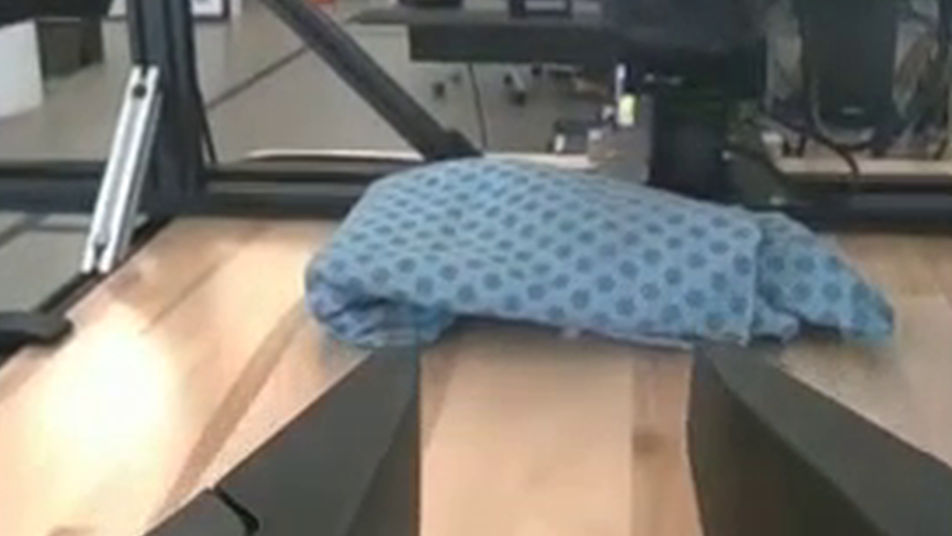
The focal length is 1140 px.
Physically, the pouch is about 271 millimetres in length.
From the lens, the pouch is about 587 millimetres away.
